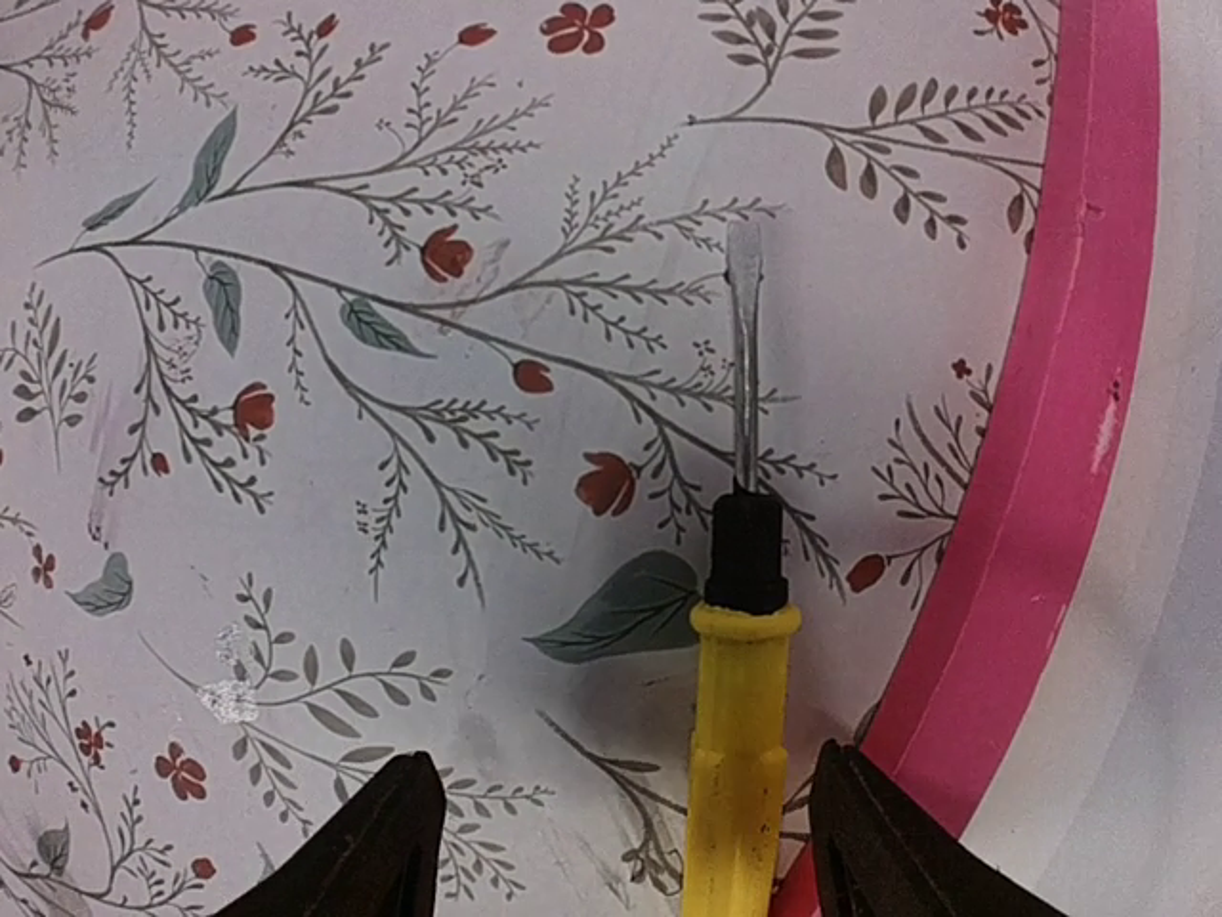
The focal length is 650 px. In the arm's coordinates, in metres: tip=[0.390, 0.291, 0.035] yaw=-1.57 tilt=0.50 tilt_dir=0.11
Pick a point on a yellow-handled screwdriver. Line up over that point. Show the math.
Yellow-handled screwdriver: at (745, 621)
Going straight down, the gripper lands at: (630, 733)
Offset right in the picture: about 0.020 m
Offset up in the picture: about 0.025 m
Picture right, in the arm's axes = (cos(yaw), sin(yaw)) = (cos(-1.57), sin(-1.57)) = (0.001, -1.000)
Picture up, in the arm's axes = (-sin(yaw), cos(yaw)) = (1.000, 0.001)
Move = offset right * picture right + offset up * picture up = 0.020 * (0.001, -1.000) + 0.025 * (1.000, 0.001) = (0.025, -0.020) m
Goal = tip + move = (0.390, 0.291) + (0.025, -0.020) = (0.415, 0.271) m
Length of the move = sqrt(0.025^2 + (-0.020)^2) = 0.032 m
Lined up before moving (within 0.02 m)? 0.032 >= 0.02, so no
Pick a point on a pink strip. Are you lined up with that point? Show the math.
Pink strip: at (978, 650)
Going straight down, the gripper lands at: (630, 733)
Offset right in the picture: about 0.062 m
Offset up in the picture: about 0.017 m
Picture right, in the arm's axes = (cos(yaw), sin(yaw)) = (cos(-1.57), sin(-1.57)) = (0.001, -1.000)
Picture up, in the arm's axes = (-sin(yaw), cos(yaw)) = (1.000, 0.001)
Move = offset right * picture right + offset up * picture up = 0.062 * (0.001, -1.000) + 0.017 * (1.000, 0.001) = (0.017, -0.062) m
Goal = tip + move = (0.390, 0.291) + (0.017, -0.062) = (0.407, 0.229) m
Length of the move = sqrt(0.017^2 + (-0.062)^2) = 0.064 m
Lined up (within 0.02 m)? 0.064 >= 0.02, so no
